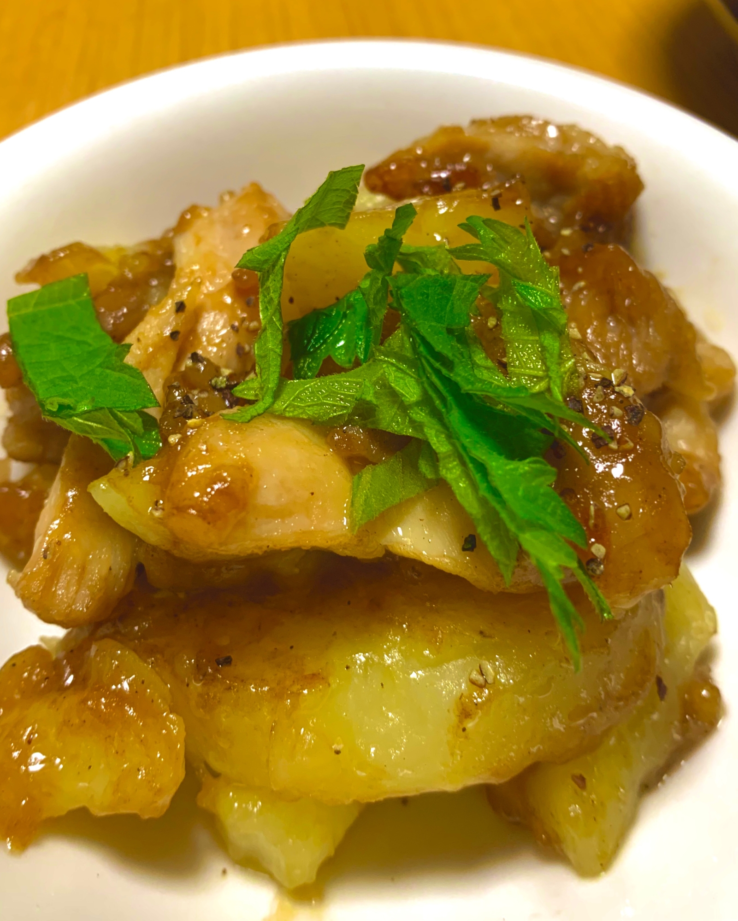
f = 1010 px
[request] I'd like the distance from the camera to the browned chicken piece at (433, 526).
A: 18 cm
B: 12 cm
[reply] B
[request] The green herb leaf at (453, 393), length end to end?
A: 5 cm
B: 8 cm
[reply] A
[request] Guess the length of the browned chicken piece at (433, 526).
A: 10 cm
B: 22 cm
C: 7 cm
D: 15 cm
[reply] C
